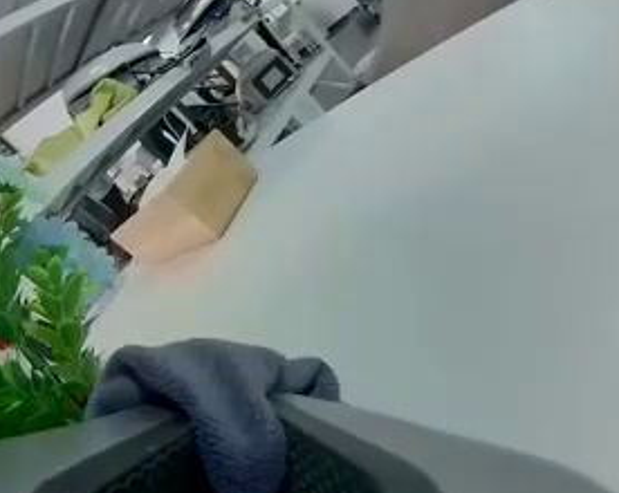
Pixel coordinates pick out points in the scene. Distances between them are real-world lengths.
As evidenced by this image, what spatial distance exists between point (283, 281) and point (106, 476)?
18.8cm

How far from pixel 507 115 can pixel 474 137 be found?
25 millimetres

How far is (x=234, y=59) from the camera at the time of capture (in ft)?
6.876

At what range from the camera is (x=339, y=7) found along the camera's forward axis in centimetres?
465.7

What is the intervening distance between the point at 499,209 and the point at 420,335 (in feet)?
0.239

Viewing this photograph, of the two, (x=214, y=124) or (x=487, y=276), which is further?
(x=214, y=124)

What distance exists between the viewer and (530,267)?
0.435 feet

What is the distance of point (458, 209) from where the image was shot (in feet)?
0.588

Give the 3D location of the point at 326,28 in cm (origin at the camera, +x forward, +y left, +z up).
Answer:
(498.0, -38.4, 355.8)

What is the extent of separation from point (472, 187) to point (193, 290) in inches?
10.41

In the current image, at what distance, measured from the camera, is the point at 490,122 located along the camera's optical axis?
20.3cm

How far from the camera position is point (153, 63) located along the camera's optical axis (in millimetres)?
996

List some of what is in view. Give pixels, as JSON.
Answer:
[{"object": "dark blue-grey cloth", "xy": [227, 420]}]

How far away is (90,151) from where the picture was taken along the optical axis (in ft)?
2.321

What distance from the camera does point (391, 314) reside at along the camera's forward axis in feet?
0.541

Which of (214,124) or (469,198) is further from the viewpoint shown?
(214,124)

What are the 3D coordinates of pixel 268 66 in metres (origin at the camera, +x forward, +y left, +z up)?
(1.693, 0.201, 0.985)

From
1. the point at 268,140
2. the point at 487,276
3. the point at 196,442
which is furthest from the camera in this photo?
the point at 268,140
